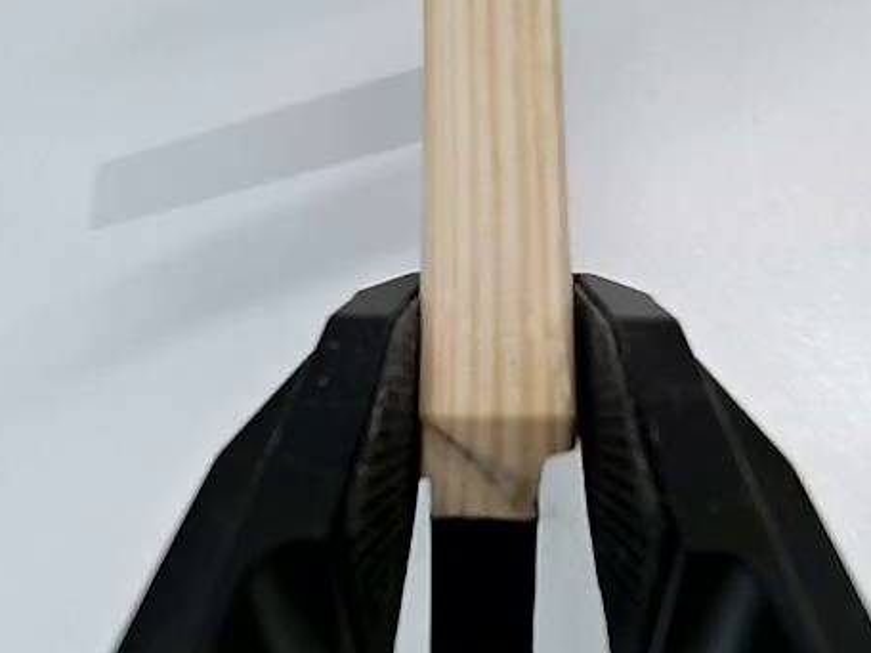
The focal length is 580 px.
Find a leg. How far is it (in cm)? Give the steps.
Position in the image: (495, 88)
Opposite edges: (424, 257), (570, 257)
Size in the image = 570 − 424 = 146 px
True size ≈ 2.1 cm
Distance from the camera = focal length × true size ÷ size in the image = 580 × 2.1 ÷ 146 = 8.3 cm
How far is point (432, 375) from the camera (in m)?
0.080
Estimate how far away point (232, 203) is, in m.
0.193
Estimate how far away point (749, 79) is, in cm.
15.1
